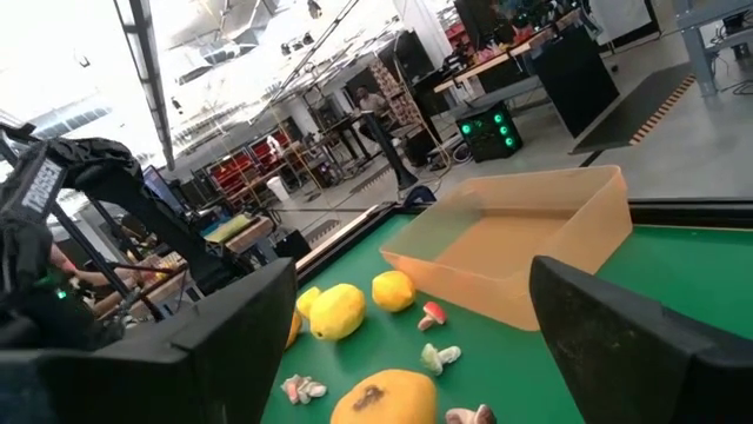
Tell me the along-axis distance from the gripper's tips to the yellow-orange oval fruit at (393,398). [inches]

4.6

Up or down, in the image from the gripper's camera, to point the fingers at the yellow-orange oval fruit at (393,398)?

down

